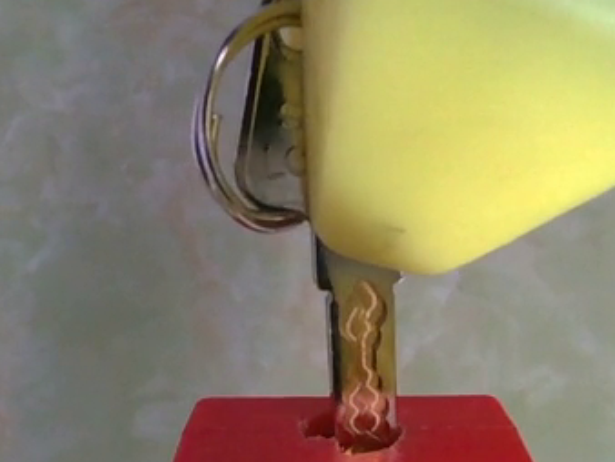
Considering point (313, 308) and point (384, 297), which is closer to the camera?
point (384, 297)

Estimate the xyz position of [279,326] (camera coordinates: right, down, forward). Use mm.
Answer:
(-10, 36, 269)

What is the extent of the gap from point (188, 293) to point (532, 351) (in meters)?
0.13

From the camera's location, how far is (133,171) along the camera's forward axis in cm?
31.2

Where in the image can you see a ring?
[231, 151]

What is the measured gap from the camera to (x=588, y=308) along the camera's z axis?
249 millimetres

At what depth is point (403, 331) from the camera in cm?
25.8

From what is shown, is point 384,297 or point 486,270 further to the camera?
point 486,270

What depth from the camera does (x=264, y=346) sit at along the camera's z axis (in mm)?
266

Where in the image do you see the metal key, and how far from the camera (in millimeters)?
[362, 342], 74 millimeters

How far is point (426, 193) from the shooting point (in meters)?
0.06

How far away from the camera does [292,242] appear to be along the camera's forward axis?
0.927ft

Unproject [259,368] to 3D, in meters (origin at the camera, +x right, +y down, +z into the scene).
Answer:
(-0.018, 0.051, 0.263)

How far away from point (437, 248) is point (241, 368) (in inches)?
8.14

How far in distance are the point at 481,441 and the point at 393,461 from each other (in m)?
0.01

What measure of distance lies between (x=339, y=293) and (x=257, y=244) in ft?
0.70

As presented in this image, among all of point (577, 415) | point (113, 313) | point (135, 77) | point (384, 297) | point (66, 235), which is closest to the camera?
point (384, 297)

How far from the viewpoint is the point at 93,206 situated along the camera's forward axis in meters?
0.31

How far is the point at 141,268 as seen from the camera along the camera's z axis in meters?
0.29
